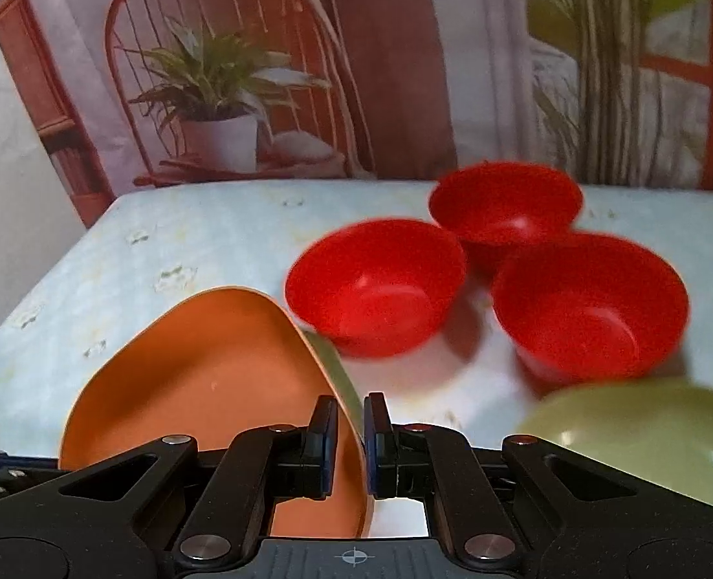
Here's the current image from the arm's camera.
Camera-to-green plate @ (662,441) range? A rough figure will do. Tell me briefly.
About 21 centimetres from the camera.
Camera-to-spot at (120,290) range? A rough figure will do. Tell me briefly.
About 46 centimetres from the camera.
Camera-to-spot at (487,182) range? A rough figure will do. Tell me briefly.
About 39 centimetres from the camera.
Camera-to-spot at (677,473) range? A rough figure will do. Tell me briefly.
About 20 centimetres from the camera.
